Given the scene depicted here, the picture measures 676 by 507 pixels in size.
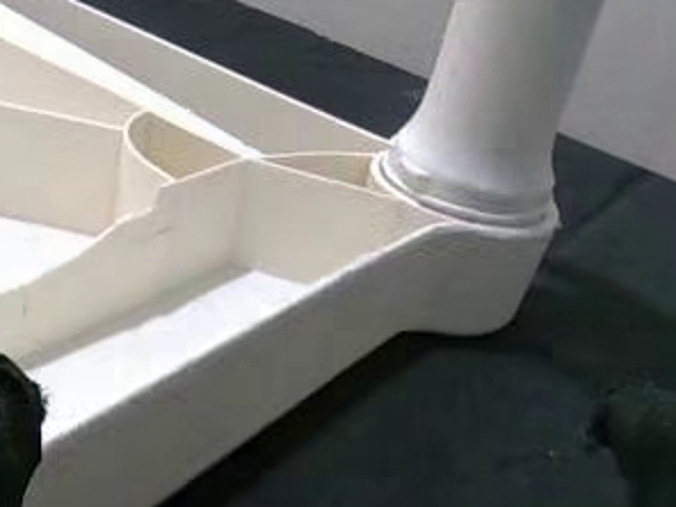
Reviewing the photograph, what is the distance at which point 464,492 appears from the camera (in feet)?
0.792

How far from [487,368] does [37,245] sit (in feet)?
0.472

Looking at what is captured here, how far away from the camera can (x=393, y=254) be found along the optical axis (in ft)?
0.821

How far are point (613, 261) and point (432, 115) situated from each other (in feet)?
0.578

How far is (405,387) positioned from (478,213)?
0.056 metres

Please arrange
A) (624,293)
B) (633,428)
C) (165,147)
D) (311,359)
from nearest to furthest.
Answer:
(633,428) < (311,359) < (165,147) < (624,293)

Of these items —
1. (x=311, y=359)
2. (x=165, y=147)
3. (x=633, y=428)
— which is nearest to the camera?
(x=633, y=428)

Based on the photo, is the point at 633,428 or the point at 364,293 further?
the point at 364,293

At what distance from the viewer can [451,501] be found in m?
0.237

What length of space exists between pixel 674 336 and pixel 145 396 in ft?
0.818

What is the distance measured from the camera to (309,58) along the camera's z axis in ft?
1.797

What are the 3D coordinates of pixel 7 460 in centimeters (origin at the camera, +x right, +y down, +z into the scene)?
(-3.2, 2.0, 8.8)

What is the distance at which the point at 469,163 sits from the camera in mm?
275

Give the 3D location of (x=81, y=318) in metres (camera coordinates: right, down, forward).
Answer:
(-0.063, 0.016, 0.226)

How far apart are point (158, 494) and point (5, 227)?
0.354ft

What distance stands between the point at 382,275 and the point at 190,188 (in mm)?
58

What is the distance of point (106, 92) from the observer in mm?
297

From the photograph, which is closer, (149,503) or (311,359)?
(149,503)

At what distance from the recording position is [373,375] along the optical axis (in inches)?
11.02

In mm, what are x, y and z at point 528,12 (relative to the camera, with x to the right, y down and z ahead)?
(52, -65, 262)

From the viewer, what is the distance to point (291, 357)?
0.221m

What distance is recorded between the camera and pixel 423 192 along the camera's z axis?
275 mm
